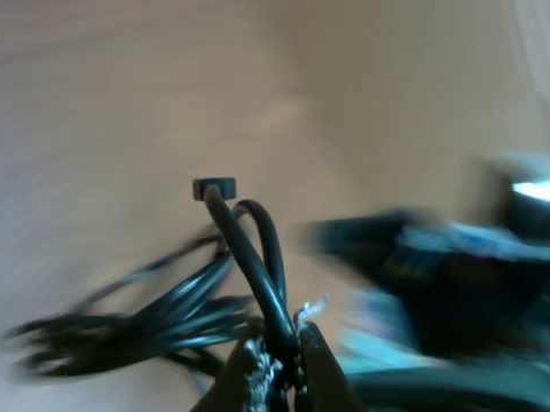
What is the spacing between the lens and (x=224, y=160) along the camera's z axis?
1.951 ft

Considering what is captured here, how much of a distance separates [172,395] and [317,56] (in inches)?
25.19

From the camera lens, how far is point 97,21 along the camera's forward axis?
0.466 metres

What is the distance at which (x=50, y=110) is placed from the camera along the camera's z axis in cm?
39.2

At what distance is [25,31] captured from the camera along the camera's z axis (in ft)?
1.282

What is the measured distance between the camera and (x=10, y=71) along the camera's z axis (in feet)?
1.213

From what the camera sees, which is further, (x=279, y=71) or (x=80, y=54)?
(x=279, y=71)

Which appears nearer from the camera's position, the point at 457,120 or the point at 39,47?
the point at 39,47

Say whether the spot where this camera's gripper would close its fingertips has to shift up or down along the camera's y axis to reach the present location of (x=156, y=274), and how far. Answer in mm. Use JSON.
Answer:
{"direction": "down", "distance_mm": 47}

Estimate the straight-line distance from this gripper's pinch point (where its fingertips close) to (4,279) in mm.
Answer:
327

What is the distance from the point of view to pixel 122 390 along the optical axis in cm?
37.8

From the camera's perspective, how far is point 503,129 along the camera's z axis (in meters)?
0.702

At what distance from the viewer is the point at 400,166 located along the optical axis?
0.821m

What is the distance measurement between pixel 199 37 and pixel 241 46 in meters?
0.119

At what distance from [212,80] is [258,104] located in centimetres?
12.2

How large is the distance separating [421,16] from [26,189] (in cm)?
65.3

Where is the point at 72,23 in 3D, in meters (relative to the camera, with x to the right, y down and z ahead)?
(-0.234, -0.212, 0.437)

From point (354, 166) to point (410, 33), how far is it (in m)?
0.301

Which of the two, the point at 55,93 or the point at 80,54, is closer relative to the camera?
the point at 55,93

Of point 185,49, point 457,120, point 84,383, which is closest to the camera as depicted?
point 84,383

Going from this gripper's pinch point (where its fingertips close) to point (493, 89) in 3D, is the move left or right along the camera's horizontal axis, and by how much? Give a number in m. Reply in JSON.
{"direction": "right", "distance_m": 0.401}

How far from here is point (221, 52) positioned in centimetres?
66.5

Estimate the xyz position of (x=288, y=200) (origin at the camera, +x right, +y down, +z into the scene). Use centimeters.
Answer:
(2.6, -1.0, 71.8)

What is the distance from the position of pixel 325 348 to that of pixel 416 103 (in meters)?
0.748

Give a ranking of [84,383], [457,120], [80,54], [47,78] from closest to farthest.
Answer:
[84,383]
[47,78]
[80,54]
[457,120]

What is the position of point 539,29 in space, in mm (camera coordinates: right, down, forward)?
(439, -295, 595)

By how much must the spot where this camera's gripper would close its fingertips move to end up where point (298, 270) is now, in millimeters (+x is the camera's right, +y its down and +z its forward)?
(41, 86, 592)
